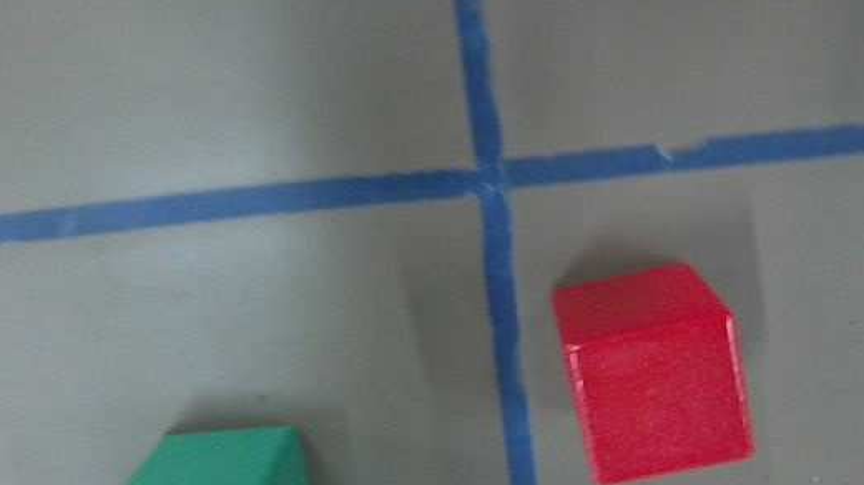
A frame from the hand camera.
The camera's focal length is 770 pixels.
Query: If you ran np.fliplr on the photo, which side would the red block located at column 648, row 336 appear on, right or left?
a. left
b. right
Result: a
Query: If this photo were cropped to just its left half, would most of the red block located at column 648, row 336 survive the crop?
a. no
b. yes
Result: a
